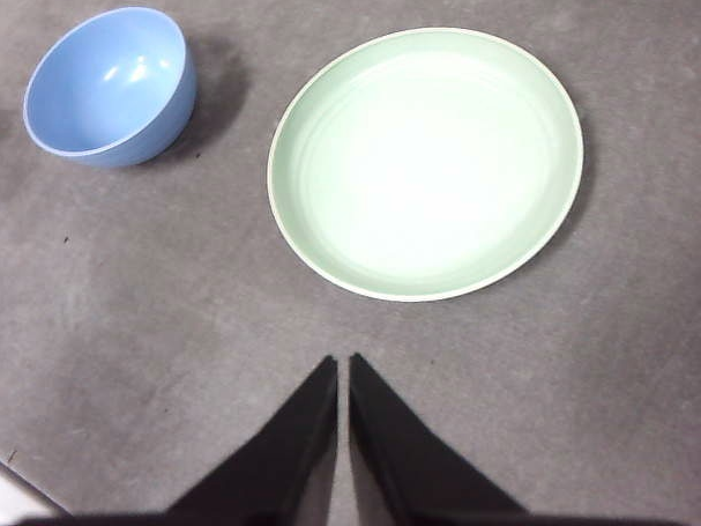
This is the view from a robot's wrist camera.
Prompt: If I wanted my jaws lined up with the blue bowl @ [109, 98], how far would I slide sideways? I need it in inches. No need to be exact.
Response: 8 inches to the left to line up with the blue bowl @ [109, 98].

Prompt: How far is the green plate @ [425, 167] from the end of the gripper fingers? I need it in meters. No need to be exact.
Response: About 0.25 meters.

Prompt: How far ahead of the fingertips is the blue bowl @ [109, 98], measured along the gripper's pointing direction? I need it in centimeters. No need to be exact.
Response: 35 centimeters in the pointing direction.

